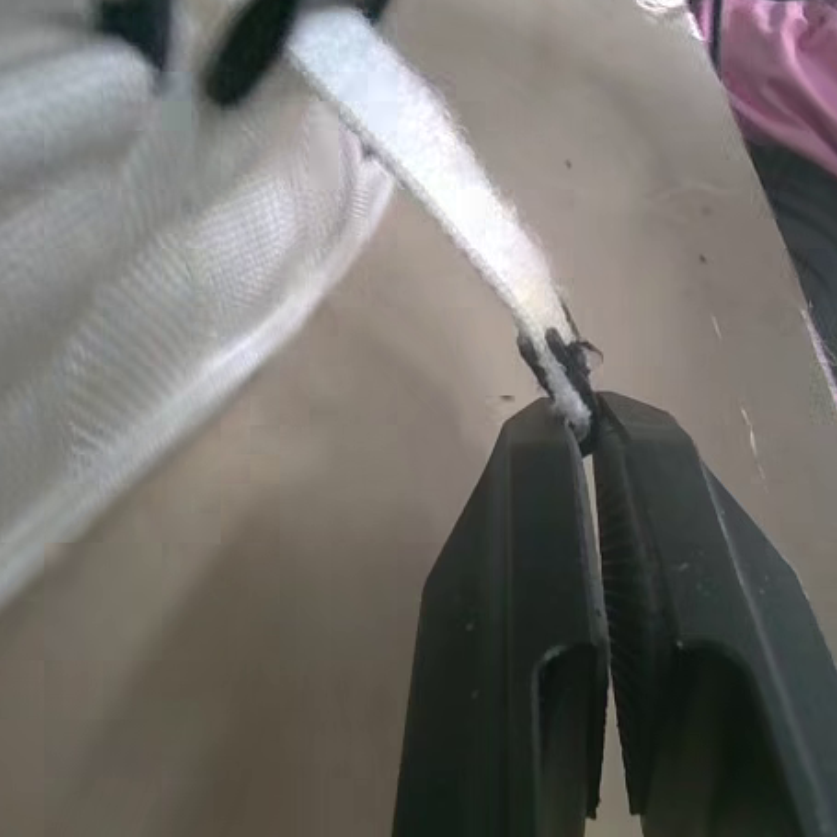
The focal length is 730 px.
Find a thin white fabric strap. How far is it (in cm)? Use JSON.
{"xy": [333, 68], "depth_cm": 7.0}
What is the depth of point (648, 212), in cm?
20.2
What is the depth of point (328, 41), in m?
0.07
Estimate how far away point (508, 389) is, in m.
0.14
